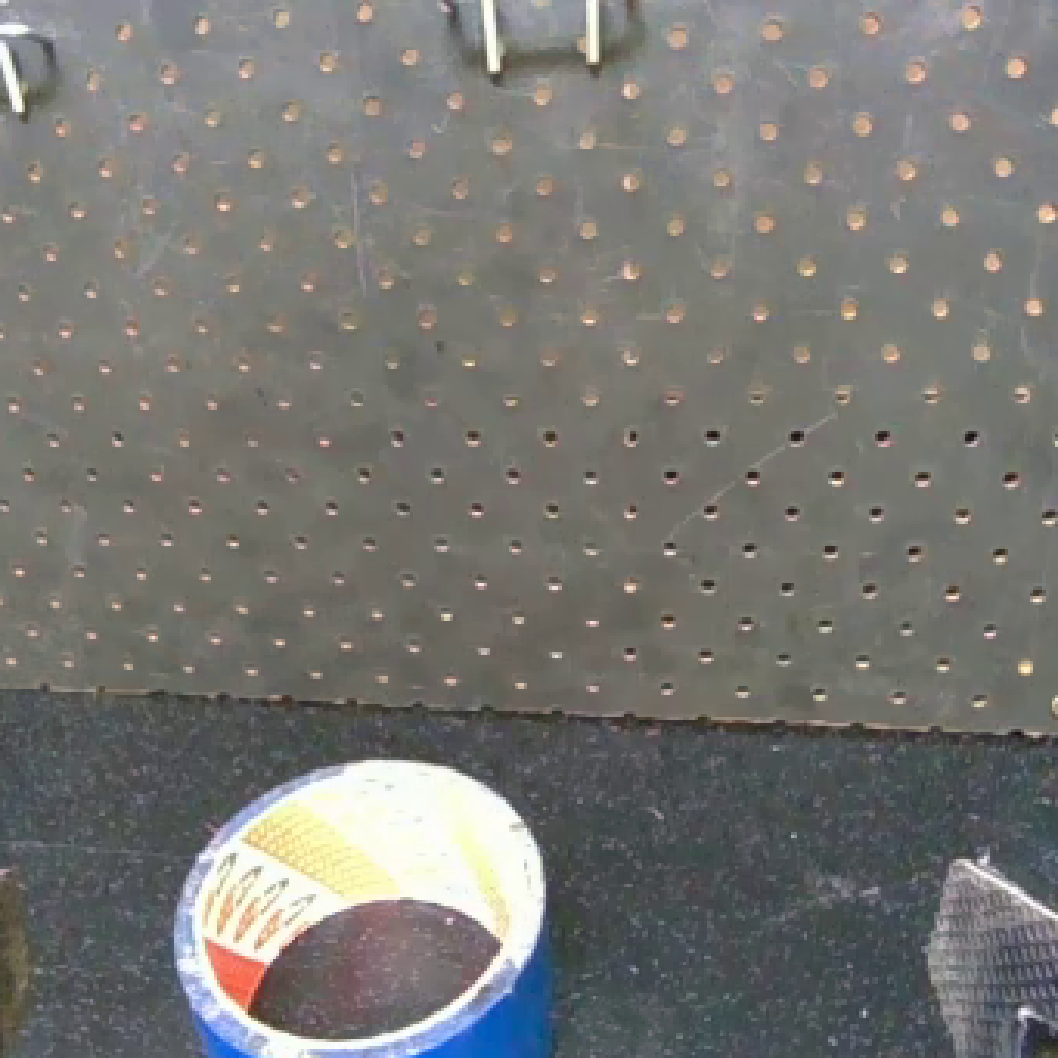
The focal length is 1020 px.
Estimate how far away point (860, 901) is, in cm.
28.6
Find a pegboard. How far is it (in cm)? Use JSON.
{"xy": [836, 367], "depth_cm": 31.1}
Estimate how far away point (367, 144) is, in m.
0.31
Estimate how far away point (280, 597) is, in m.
0.37
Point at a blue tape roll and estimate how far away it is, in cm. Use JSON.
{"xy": [380, 820], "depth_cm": 27.2}
